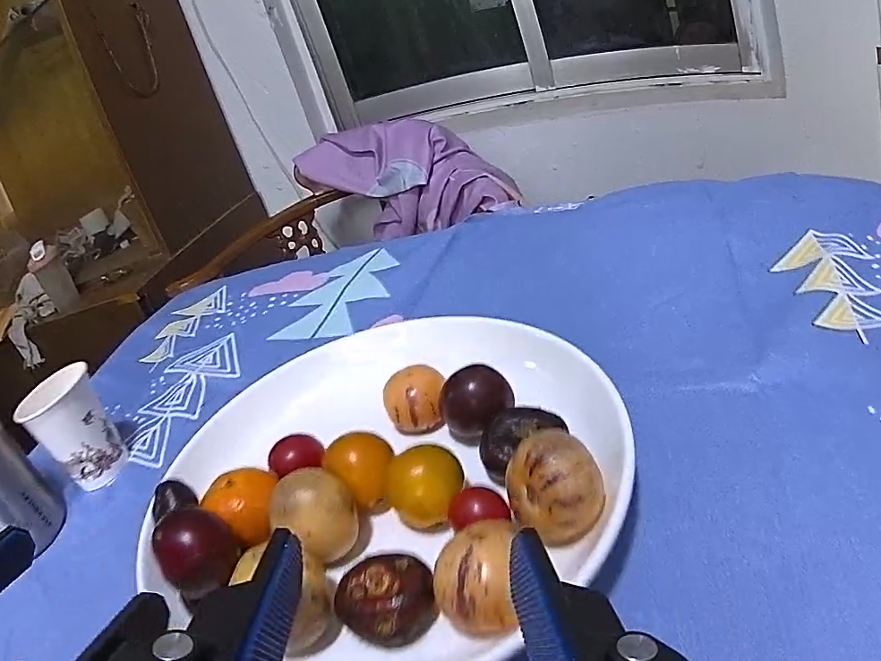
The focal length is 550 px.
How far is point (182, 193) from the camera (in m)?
1.150
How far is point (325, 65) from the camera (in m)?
1.266
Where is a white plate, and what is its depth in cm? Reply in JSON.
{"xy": [322, 392], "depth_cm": 35.7}
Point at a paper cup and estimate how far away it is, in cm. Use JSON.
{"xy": [64, 416], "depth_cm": 34.6}
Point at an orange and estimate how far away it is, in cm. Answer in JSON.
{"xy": [237, 497], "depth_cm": 25.6}
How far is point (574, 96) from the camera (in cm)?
111.1
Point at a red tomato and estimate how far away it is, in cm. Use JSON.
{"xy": [472, 505], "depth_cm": 22.8}
